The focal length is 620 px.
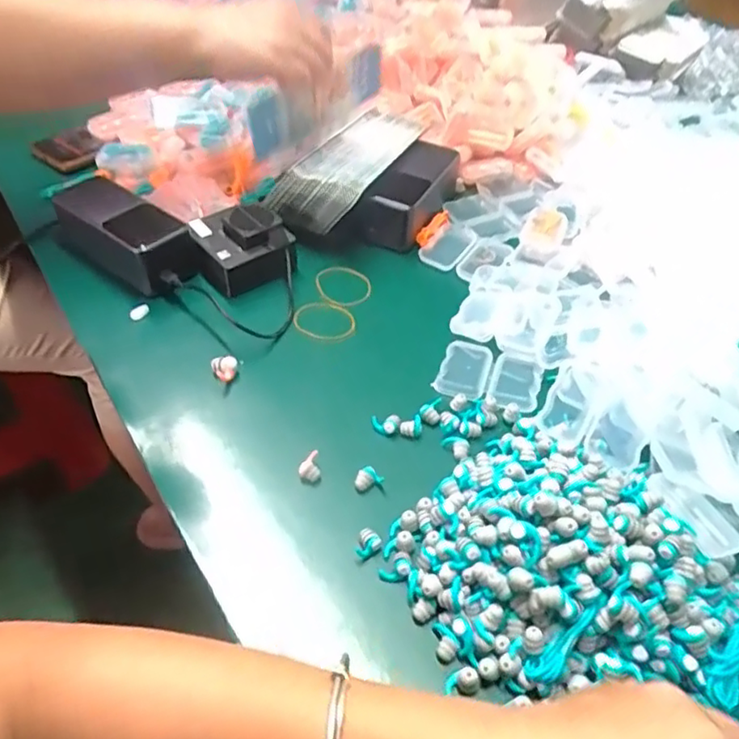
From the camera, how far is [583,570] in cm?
32.5

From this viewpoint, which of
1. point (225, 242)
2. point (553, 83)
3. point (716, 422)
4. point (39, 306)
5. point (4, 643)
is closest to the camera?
point (4, 643)

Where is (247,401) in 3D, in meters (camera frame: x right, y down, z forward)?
(-0.089, 0.023, 0.449)

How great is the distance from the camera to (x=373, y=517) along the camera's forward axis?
1.293ft

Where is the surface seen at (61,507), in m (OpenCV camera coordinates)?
(-0.560, 0.251, 1.129)

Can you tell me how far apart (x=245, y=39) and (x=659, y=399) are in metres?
0.436

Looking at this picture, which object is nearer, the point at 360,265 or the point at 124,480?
the point at 360,265

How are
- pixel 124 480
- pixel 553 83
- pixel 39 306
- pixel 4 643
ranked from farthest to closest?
pixel 124 480, pixel 39 306, pixel 553 83, pixel 4 643

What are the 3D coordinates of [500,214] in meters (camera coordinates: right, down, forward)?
(0.130, -0.154, 0.615)

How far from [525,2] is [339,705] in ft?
2.729

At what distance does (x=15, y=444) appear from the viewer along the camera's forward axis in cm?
150.2

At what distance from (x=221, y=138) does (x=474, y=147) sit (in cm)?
26.4

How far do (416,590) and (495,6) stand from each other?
28.62 inches

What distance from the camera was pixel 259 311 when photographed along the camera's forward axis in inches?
19.83

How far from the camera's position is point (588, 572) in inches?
12.78

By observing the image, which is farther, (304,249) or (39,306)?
(39,306)

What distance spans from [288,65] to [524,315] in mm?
293

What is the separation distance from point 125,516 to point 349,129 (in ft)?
2.819

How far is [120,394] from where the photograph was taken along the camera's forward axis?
467 millimetres

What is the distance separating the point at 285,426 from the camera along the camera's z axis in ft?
1.433

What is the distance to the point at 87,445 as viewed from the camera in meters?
1.579

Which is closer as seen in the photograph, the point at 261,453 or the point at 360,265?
the point at 261,453

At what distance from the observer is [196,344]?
0.476 metres
